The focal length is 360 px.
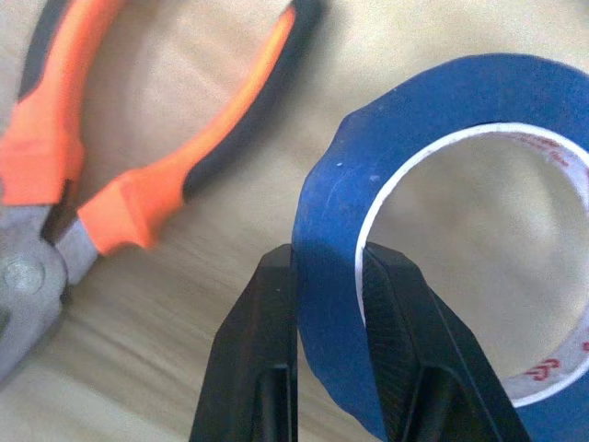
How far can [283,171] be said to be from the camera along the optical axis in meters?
0.117

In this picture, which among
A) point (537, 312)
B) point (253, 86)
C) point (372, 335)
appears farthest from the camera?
point (537, 312)

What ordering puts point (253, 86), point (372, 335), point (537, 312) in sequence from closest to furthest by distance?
point (372, 335), point (253, 86), point (537, 312)

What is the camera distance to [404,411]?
6.5 cm

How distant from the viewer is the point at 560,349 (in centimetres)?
11.4

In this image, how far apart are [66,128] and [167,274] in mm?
50

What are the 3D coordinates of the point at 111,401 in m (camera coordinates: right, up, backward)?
(-0.057, -0.058, -0.116)

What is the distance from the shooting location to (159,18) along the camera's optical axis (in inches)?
4.25

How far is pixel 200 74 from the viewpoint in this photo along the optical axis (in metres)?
0.111

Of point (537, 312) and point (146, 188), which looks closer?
point (146, 188)

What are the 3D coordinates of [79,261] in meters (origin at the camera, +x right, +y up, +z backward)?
(-0.057, -0.011, -0.098)

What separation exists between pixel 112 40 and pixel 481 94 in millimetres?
104

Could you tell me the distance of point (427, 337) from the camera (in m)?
0.063

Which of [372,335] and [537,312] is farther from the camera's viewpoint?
[537,312]

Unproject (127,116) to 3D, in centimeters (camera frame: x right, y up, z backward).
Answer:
(-4.8, 3.1, -10.8)

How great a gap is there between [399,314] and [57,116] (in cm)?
9.6

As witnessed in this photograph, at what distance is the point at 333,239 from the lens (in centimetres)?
9.1

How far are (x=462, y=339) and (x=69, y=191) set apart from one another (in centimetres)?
10.2

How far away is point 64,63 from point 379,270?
0.312ft

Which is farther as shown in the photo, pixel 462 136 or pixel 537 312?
pixel 537 312

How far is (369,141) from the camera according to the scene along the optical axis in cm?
9.2

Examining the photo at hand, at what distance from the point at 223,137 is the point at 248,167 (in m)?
0.016

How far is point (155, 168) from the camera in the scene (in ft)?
0.320
